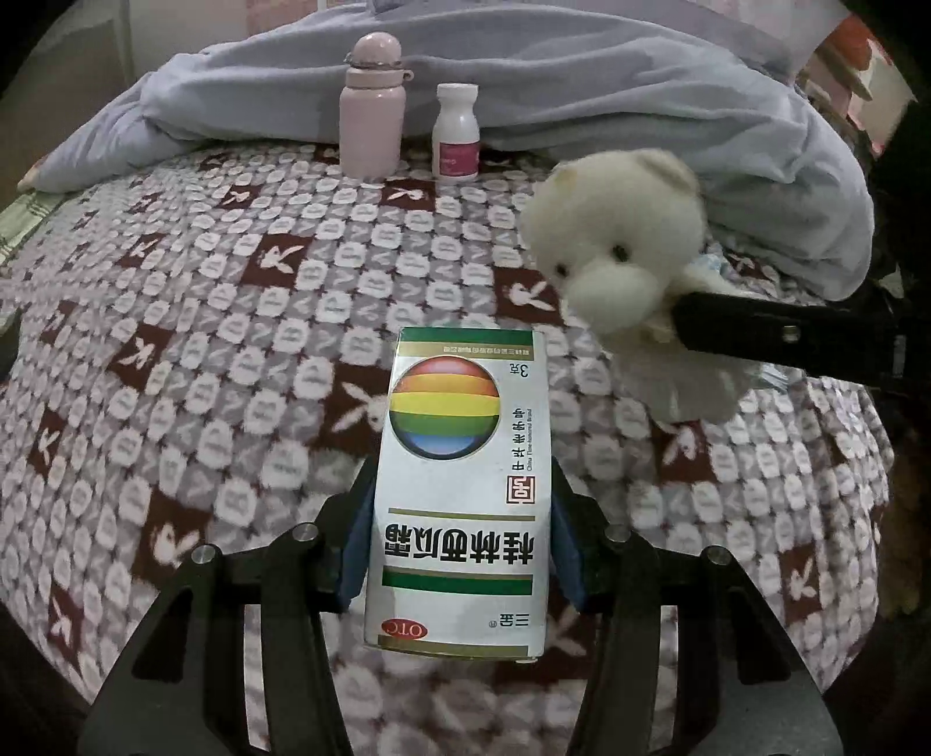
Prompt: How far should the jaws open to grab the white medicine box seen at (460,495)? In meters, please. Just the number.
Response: 0.049

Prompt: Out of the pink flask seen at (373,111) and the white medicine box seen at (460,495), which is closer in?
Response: white medicine box

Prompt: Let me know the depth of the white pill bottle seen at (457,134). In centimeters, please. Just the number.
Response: 29.4

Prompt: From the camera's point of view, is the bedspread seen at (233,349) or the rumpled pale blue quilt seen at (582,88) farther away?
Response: rumpled pale blue quilt

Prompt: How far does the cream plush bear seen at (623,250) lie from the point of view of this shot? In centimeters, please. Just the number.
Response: 8.6

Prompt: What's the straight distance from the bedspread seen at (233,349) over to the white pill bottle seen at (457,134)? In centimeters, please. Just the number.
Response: 28.2

